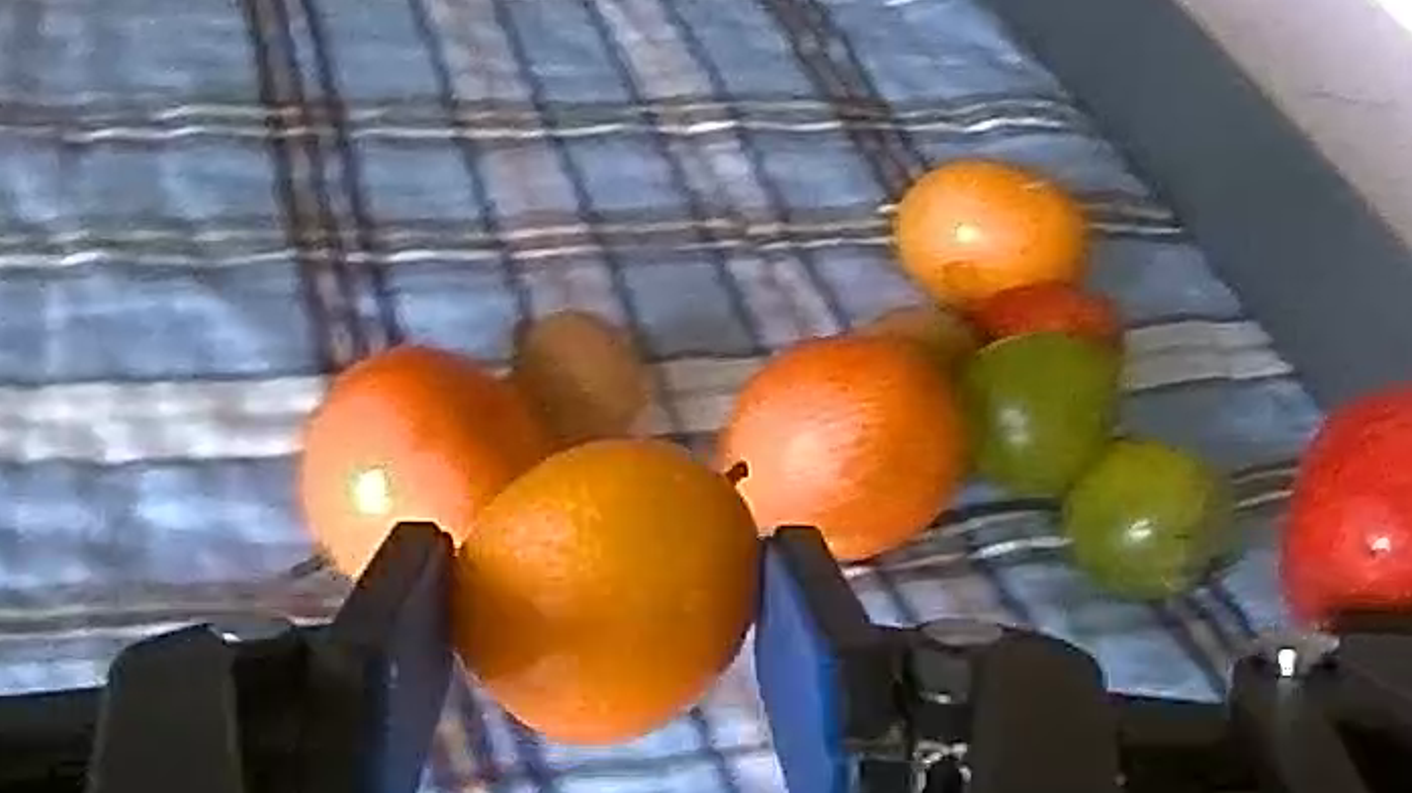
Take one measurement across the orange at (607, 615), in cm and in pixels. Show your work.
Physical size ~ 3.1 cm
Edge pixels: (607, 439), (607, 745)
Apparent size = 745 - 439 = 306 px
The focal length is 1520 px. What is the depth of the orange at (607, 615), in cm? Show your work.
Depth = focal length * physical size / apparent size = 1520 * 3.1 / 306 = 15.4 cm
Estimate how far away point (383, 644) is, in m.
0.11
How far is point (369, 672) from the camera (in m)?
0.11
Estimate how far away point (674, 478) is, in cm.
14.8
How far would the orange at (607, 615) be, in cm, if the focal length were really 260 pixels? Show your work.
Depth = focal length * physical size / apparent size = 260 * 3.1 / 306 = 2.6 cm
